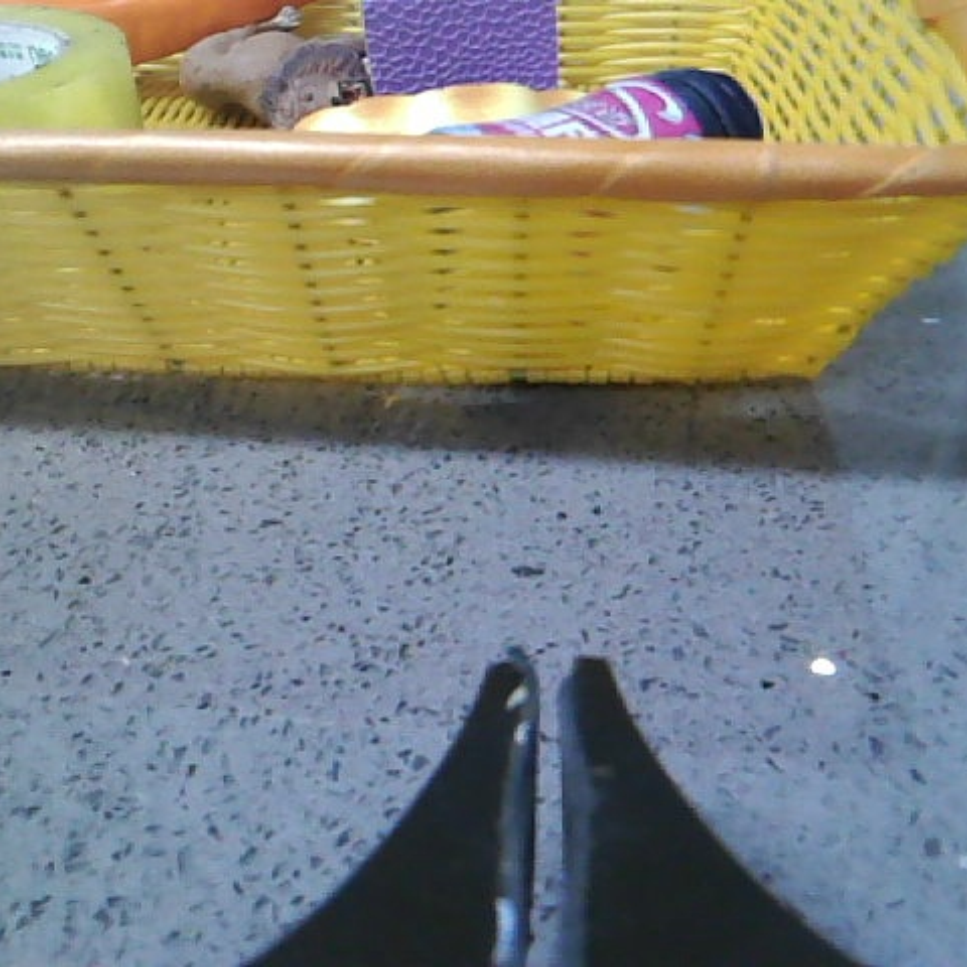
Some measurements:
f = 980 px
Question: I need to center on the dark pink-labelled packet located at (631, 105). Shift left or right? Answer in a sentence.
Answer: Aligning the TCP with the dark pink-labelled packet located at (631, 105) requires a shift to the right.

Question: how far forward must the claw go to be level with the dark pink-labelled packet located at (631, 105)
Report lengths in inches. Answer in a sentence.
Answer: The along-axis distance from the fingertips to the dark pink-labelled packet located at (631, 105) works out to 5.8 inches.

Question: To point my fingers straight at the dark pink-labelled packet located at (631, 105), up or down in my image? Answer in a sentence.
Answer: To point straight at the dark pink-labelled packet located at (631, 105), the robot's hand shifts in its camera picture up.

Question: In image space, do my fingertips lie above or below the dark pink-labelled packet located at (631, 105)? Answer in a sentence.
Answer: The fingertips appear below the dark pink-labelled packet located at (631, 105) in the picture.

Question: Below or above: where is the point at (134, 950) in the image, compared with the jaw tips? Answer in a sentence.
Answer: The point at (134, 950) appears below the jaw tips in the image.

